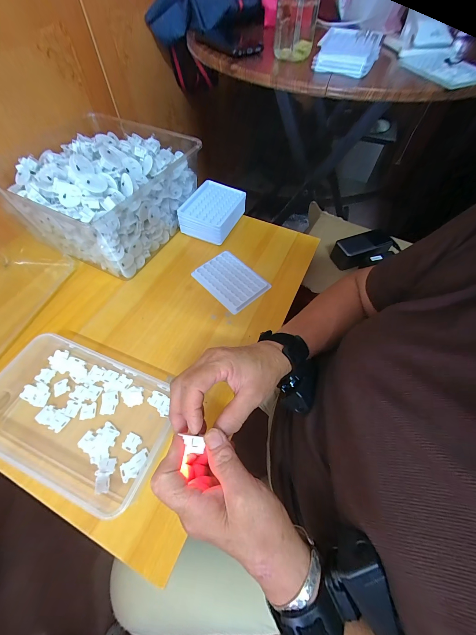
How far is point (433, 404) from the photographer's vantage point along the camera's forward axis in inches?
7.13

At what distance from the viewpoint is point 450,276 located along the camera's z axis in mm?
207

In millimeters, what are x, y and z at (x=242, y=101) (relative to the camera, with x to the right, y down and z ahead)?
(12, -624, 715)

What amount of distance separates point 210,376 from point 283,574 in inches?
6.03

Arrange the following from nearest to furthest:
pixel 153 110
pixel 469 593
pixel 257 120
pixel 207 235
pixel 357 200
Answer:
pixel 469 593, pixel 207 235, pixel 153 110, pixel 257 120, pixel 357 200

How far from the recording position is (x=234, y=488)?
0.185 metres

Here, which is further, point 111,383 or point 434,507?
point 111,383

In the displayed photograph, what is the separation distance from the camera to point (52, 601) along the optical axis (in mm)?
610

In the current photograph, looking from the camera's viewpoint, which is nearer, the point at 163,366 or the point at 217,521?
the point at 217,521

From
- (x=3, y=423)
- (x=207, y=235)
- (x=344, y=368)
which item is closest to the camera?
(x=344, y=368)

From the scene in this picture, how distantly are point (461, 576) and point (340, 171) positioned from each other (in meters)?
1.501

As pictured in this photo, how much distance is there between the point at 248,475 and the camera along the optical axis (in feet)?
0.632

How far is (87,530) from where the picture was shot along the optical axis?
278mm

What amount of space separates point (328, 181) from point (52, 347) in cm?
140.1

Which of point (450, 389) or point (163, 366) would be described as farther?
point (163, 366)

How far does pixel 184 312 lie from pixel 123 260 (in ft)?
0.459

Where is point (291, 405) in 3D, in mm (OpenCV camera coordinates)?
(66, 108, 304)

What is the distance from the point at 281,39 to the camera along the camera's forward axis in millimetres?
473

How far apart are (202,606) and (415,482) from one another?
0.328 meters

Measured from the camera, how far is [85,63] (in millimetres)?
520

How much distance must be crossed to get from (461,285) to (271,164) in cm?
116.6

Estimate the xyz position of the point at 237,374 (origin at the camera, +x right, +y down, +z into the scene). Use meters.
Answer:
(-0.001, 0.056, 0.242)

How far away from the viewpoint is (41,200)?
1.188 feet
